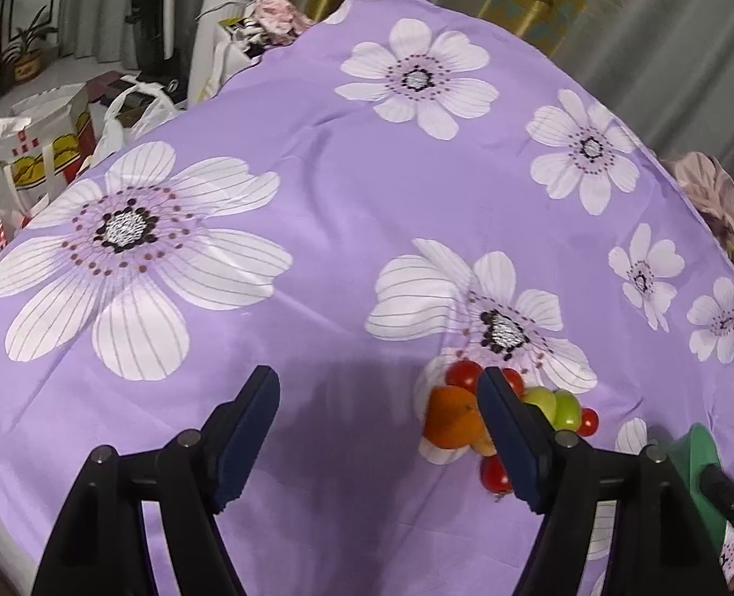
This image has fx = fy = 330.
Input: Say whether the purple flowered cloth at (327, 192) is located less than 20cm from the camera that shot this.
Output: No.
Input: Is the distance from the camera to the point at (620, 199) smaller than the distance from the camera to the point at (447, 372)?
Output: No.
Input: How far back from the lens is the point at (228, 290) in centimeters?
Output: 20.9cm.
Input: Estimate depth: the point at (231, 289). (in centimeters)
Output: 21.1cm.
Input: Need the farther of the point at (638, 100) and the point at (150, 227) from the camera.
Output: The point at (638, 100).
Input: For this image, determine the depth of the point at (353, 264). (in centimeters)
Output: 26.3cm.
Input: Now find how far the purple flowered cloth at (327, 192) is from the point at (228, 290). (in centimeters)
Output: 13.7cm.
